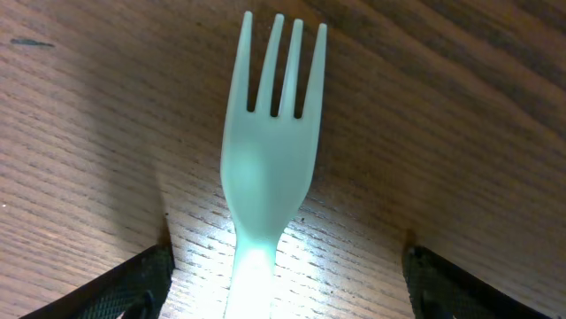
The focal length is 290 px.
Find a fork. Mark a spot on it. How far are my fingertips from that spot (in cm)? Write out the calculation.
Where the fingertips would meet: pixel (282, 262), depth ≈ 9.5 cm
Fork: pixel (270, 143), depth ≈ 8.0 cm
Ahead = object depth - fingertip depth = 8.0 - 9.5 = -1.5 cm
Right of the fingertips ≈ -0.3 cm
Down from the fingertips ≈ -3.8 cm
Total distance = sqrt(ahead^2 + right^2 + down^2) = sqrt((-1.5)^2 + (-0.3)^2 + (-3.8)^2) = 4.1 cm
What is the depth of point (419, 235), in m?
0.095
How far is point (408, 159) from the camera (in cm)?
8.7
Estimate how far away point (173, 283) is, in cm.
10.1
